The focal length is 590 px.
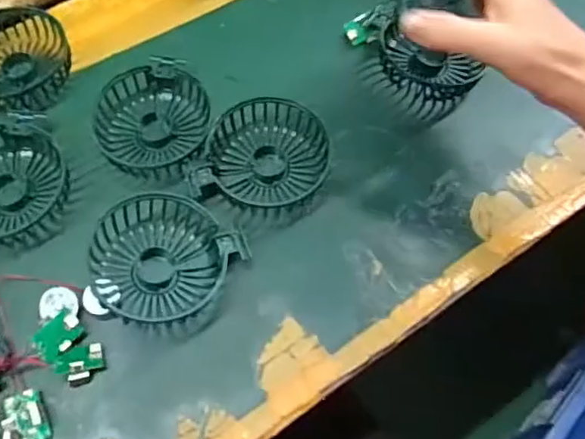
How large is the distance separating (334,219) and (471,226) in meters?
0.098

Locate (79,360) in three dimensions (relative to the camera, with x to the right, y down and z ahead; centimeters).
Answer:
(-13.3, 8.6, 37.1)

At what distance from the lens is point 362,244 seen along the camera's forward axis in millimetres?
423

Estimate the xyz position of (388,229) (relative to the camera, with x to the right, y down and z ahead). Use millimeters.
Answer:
(67, 6, 428)

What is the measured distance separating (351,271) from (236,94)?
0.174m

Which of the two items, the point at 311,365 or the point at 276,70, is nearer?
the point at 311,365

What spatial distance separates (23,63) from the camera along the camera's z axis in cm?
45.6

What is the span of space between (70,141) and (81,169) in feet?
0.087

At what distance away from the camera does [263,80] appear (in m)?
0.486

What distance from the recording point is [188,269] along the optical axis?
0.400 metres

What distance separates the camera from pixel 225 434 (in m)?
0.370

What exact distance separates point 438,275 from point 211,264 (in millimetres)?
155

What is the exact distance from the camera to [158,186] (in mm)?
437

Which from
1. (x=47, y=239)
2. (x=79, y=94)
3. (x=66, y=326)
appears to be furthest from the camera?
(x=79, y=94)

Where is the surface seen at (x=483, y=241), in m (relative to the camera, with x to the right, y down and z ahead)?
(0.133, 0.013, 0.430)

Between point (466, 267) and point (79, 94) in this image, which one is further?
point (79, 94)

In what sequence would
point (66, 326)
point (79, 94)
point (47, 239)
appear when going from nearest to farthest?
point (66, 326), point (47, 239), point (79, 94)

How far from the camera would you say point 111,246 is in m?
0.396

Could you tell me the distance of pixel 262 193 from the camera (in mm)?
432

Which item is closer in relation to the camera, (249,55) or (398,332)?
(398,332)

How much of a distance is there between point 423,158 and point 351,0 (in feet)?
0.565

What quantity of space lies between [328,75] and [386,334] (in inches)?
8.59

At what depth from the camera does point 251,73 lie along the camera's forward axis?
0.488 metres
